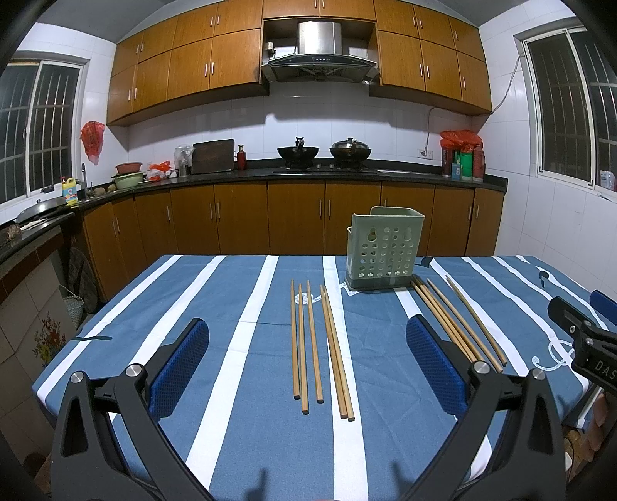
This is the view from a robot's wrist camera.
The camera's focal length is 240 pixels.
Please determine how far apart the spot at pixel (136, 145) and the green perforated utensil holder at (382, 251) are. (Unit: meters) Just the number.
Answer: 2.75
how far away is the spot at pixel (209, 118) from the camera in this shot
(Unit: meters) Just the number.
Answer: 1.86
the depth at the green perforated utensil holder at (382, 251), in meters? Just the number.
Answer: 0.41
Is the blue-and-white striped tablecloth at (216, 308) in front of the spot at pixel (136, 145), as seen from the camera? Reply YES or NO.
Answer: YES
